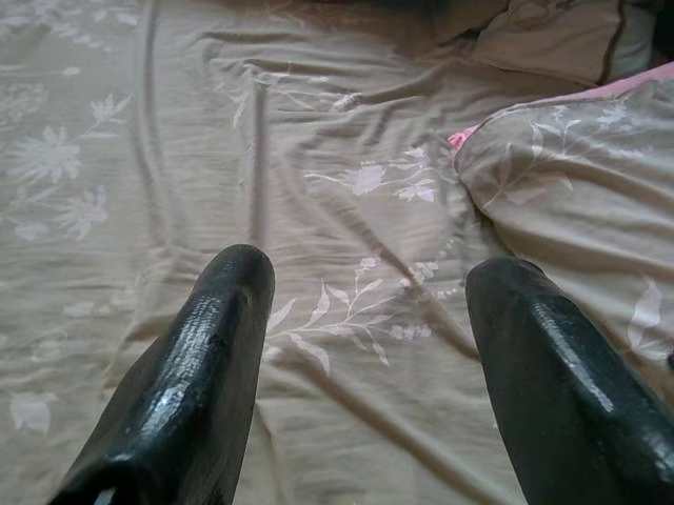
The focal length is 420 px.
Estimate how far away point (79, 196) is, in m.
0.473
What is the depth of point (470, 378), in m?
0.401
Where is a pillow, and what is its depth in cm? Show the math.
Position in the image: (579, 41)
Edges: (477, 42), (651, 42)
Size in pixels = 651 − 477 = 174 px
True size ≈ 30.4 cm
Depth = focal length × true size / size in pixels = 420 × 30.4 / 174 = 73.4 cm
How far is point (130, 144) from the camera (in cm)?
52.3
